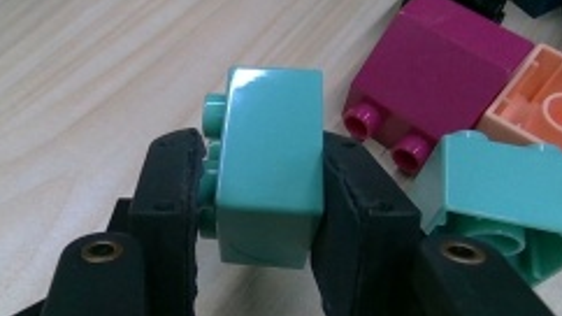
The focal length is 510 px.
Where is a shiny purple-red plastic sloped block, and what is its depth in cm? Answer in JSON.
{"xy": [444, 59], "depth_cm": 12.8}
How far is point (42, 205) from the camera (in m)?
0.142
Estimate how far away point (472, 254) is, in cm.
7.1
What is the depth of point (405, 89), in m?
0.133
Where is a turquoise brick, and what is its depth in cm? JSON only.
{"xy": [263, 119], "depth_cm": 10.3}
